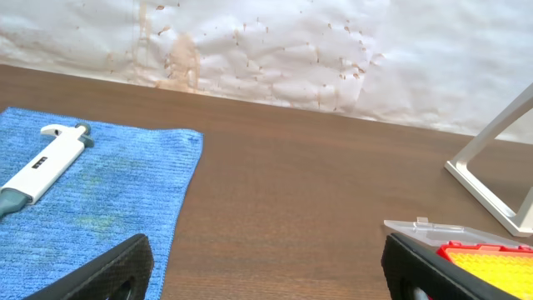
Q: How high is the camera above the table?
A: ~24.1 cm
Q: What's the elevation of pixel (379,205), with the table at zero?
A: ~0.0 cm
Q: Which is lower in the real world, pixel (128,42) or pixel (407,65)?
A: pixel (128,42)
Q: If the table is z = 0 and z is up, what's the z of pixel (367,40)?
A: ~16.7 cm
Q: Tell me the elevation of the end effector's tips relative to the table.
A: ~16.0 cm
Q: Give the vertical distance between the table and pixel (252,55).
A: ~9.8 cm
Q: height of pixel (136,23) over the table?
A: ~11.9 cm
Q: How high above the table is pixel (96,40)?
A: ~7.4 cm
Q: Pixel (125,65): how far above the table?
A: ~3.4 cm
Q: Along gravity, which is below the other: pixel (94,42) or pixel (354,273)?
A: pixel (354,273)
